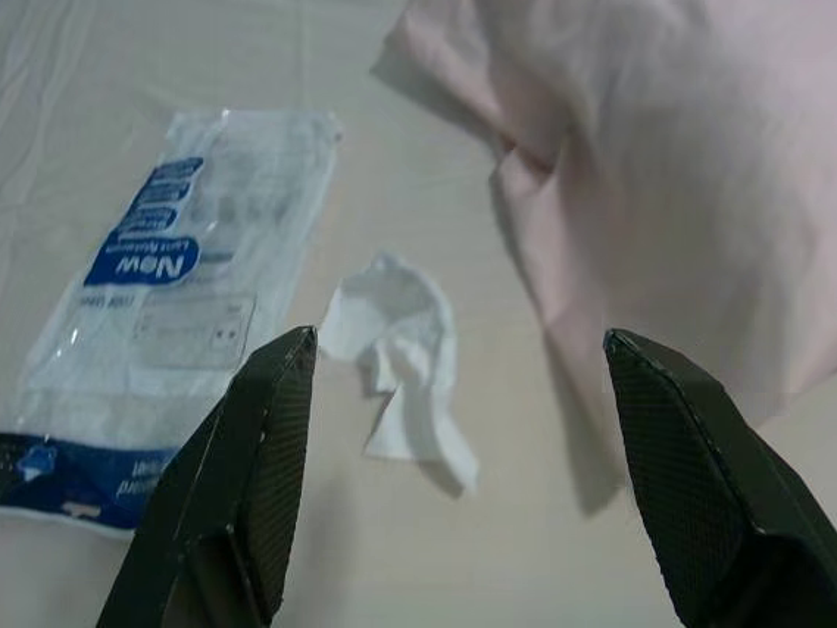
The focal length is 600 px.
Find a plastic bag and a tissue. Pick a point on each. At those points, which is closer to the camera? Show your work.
Plastic bag: at (149, 312), depth ≈ 39.1 cm
Tissue: at (399, 365), depth ≈ 32.5 cm
Comparison: 32.5 < 39.1
Answer: tissue
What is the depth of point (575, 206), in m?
0.371
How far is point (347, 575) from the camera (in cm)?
29.9
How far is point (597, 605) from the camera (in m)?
0.284
